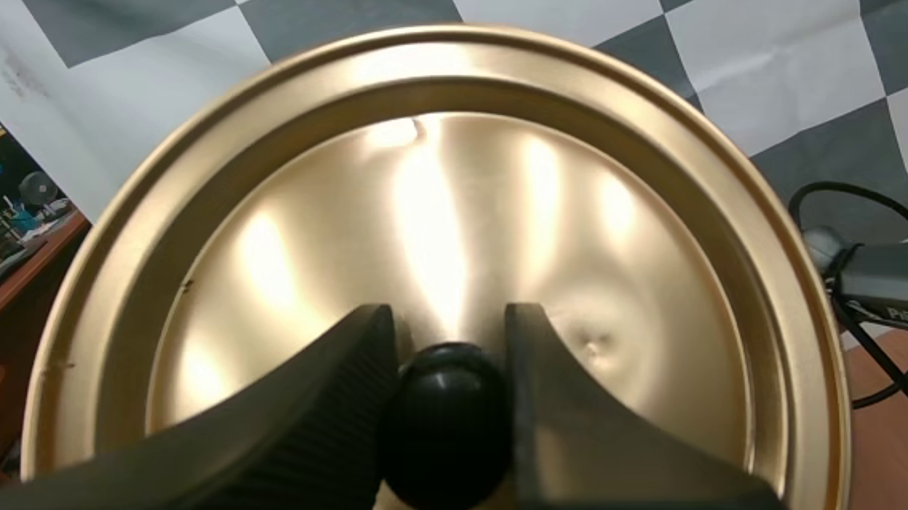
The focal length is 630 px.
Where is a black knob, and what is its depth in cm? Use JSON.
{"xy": [445, 429], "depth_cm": 11.0}
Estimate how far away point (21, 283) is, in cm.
250.1
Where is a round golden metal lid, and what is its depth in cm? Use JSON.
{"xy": [448, 173], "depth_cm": 15.0}
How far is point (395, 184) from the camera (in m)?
0.149
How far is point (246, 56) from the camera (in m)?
0.522
